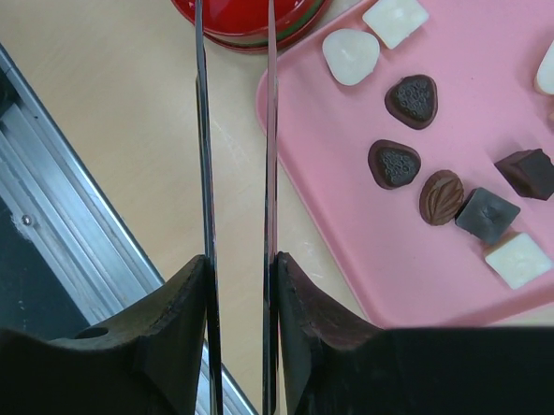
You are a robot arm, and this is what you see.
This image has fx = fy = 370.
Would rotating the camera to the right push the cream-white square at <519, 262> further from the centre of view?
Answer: no
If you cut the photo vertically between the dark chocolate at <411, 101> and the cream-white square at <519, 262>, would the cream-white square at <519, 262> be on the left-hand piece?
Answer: no
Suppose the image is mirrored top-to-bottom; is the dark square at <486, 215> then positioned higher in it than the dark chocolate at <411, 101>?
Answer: yes
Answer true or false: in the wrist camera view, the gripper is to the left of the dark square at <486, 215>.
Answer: true
